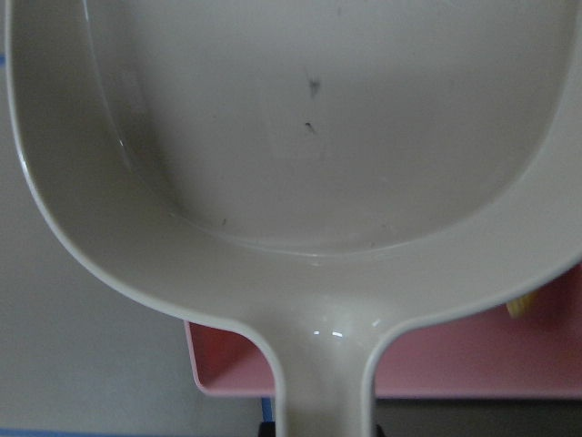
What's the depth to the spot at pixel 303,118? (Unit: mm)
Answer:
184 mm
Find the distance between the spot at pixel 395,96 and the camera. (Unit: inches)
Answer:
7 in
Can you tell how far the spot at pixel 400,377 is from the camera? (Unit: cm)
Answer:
33 cm
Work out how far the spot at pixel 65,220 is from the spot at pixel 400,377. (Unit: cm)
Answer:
27 cm
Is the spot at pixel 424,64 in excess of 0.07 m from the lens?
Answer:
Yes
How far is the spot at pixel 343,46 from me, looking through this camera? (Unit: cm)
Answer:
18 cm
